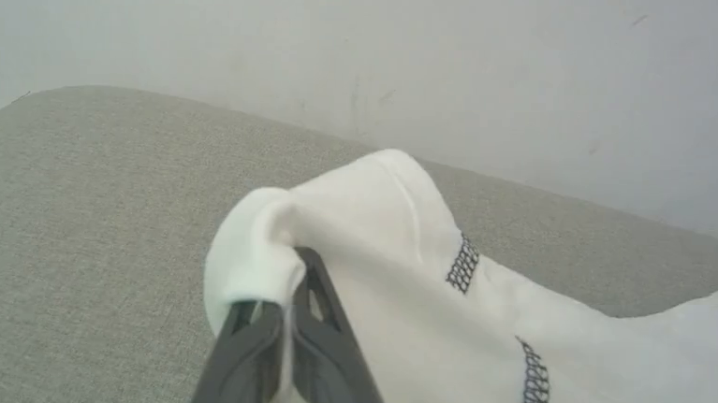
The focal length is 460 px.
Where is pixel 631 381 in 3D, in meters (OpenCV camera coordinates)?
(0.128, 0.085, 0.235)

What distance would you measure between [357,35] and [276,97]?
122mm

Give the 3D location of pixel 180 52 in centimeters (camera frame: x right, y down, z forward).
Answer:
(-21.2, -17.7, 52.9)

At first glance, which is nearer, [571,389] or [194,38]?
[571,389]

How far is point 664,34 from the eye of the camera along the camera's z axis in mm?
460

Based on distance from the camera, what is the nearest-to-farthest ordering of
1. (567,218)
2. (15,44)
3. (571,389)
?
(571,389) < (567,218) < (15,44)

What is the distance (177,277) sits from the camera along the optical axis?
0.22m

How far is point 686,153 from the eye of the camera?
20.79 inches

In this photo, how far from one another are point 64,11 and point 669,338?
64.8 centimetres

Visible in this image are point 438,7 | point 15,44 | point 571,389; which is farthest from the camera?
point 15,44

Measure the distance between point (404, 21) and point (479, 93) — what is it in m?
0.11

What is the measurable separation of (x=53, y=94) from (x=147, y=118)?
0.10 metres

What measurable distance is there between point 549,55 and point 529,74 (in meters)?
0.03

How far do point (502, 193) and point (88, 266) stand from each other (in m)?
0.29

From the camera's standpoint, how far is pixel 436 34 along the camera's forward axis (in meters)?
0.48

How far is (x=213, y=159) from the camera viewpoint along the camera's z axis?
322 millimetres

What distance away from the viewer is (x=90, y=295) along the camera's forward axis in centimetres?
20.4

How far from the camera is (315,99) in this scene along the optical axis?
54.4 cm

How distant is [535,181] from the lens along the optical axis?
56.9 cm

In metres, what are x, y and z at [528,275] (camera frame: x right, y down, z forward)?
(0.097, 0.043, 0.282)

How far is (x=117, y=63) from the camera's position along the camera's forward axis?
0.55 meters

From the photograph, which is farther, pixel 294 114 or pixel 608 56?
pixel 294 114

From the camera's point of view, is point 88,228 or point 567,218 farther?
point 567,218
